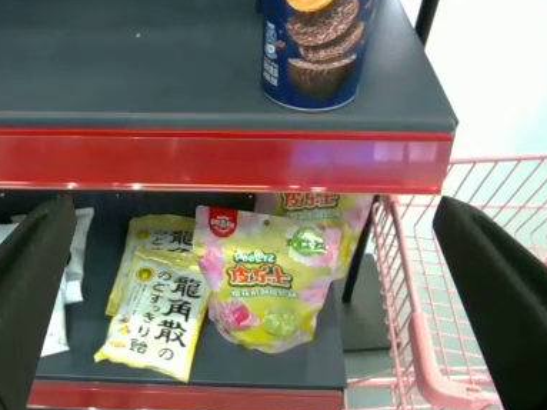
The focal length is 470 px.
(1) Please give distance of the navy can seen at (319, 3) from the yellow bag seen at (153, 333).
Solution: 48 cm
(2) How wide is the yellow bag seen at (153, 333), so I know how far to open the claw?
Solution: 12 cm
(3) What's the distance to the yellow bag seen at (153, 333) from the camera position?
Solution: 63 cm
